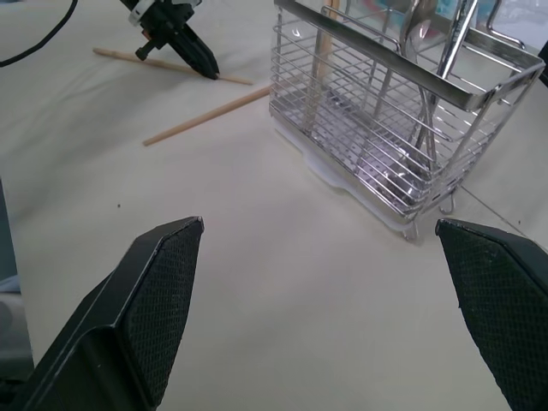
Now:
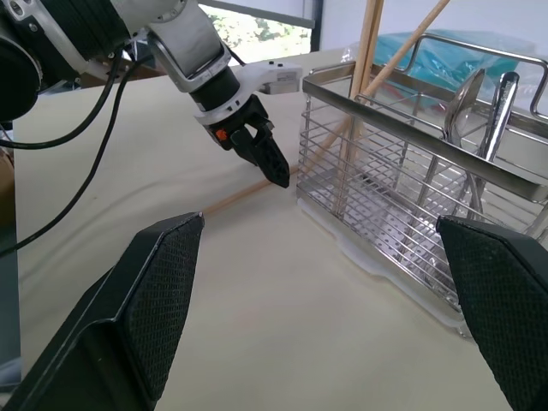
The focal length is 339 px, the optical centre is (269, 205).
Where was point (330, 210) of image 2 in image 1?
[298, 126]
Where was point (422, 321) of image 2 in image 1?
[373, 226]
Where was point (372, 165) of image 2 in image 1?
[340, 83]
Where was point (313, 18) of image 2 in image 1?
out of view
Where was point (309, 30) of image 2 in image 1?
out of view
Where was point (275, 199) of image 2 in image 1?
[248, 118]
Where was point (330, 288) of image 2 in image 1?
[294, 198]
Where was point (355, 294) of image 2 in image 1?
[317, 203]
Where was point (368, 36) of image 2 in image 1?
out of view
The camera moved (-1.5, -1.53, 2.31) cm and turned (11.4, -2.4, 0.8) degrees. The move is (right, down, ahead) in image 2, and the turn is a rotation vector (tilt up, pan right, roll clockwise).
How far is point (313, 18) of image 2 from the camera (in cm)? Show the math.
Match in image 1: out of view, so can't triangulate
Estimated depth ≈ 112.0 cm
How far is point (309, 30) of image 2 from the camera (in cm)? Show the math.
Match in image 1: out of view, so can't triangulate
Estimated depth ≈ 114.4 cm
